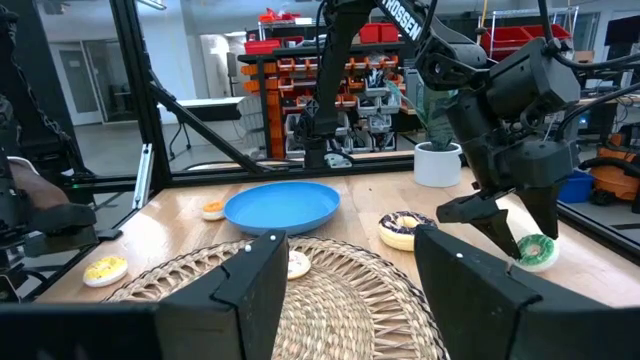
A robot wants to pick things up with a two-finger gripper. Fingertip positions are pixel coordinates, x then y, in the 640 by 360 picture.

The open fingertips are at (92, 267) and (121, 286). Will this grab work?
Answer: Yes

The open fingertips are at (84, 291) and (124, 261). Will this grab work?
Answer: Yes

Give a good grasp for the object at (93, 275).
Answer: [[74, 287], [137, 265]]

